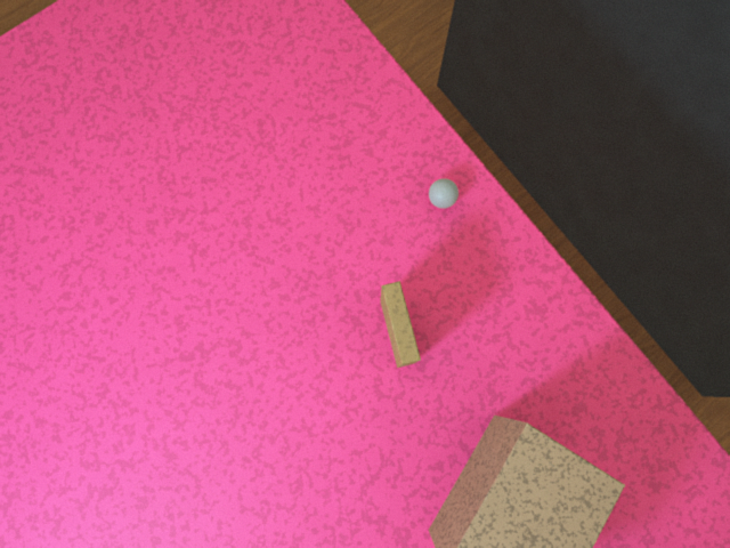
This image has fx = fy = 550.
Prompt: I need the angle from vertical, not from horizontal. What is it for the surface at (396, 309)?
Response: 89 degrees

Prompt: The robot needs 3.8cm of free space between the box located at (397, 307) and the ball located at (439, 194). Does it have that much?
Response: Yes

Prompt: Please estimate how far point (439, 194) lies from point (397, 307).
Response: 12.1cm

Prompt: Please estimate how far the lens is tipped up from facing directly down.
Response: 12 degrees

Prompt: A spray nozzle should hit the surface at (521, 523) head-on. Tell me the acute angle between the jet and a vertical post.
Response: 0 degrees

